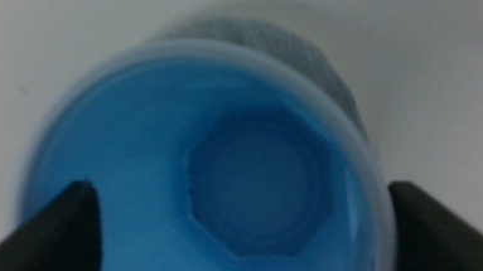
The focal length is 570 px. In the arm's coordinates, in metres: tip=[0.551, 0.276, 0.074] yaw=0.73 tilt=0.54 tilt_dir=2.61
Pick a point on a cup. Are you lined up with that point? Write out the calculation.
Cup: at (218, 183)
Going straight down, the gripper lands at: (259, 212)
Gap right in the image ≈ -0.013 m
Gap up in the image ≈ 0.009 m
Image right, in the arm's axes = (cos(yaw), sin(yaw)) = (cos(0.73), sin(0.73)) = (0.745, 0.667)
Image up, in the arm's axes = (-sin(yaw), cos(yaw)) = (-0.667, 0.745)
Move = gap right × image right + gap up × image up = -0.013 × (0.745, 0.667) + 0.009 × (-0.667, 0.745) = (-0.016, -0.002) m
New position = tip + move = (0.551, 0.276) + (-0.016, -0.002) = (0.535, 0.274) m
Length of the move = √((-0.016)² + (-0.002)²) = 0.016 m
Lined up (within 0.02 m)? 0.016 < 0.02, so yes
